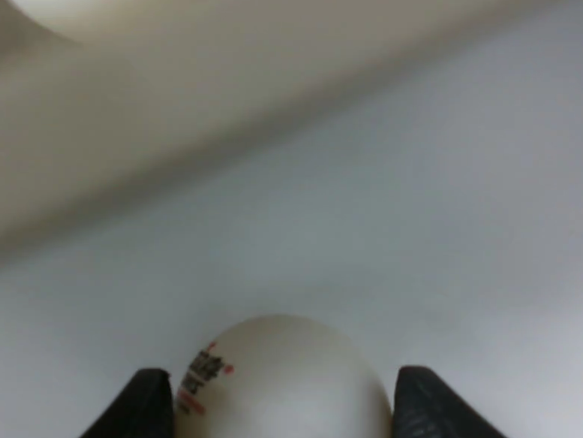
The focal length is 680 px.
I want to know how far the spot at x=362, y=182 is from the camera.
Roughly 15.3 centimeters.
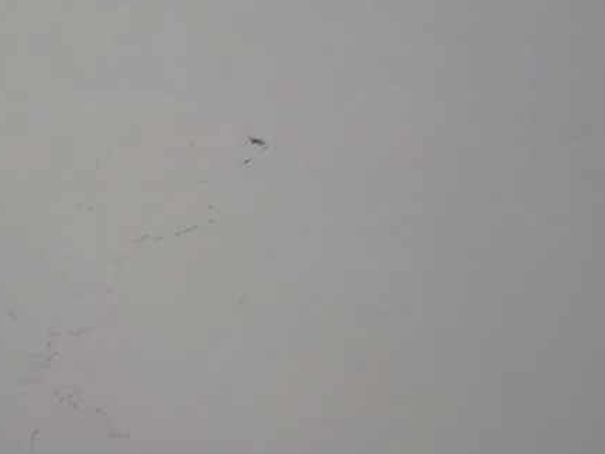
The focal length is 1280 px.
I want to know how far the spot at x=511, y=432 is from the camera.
Roughly 44.7 centimeters.
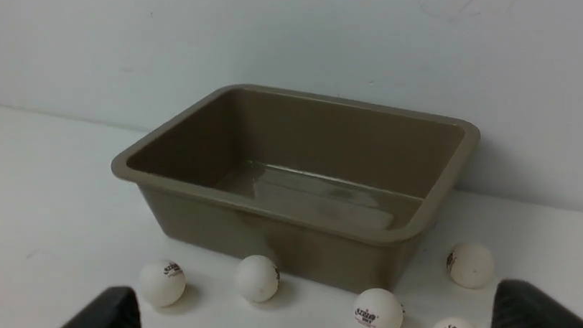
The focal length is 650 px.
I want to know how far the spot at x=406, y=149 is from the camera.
Roughly 69.3 centimeters.
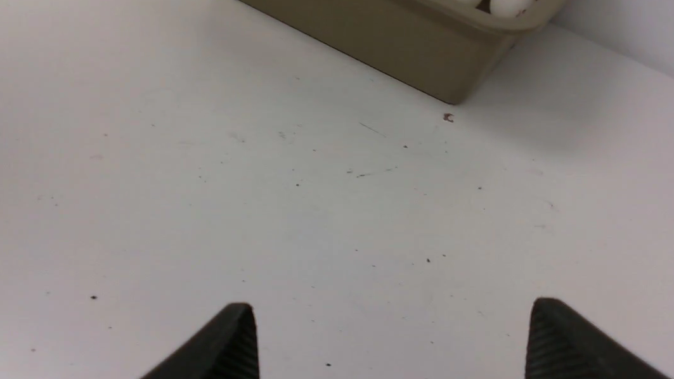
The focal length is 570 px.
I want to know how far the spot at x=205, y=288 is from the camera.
Roughly 30.7 centimeters.
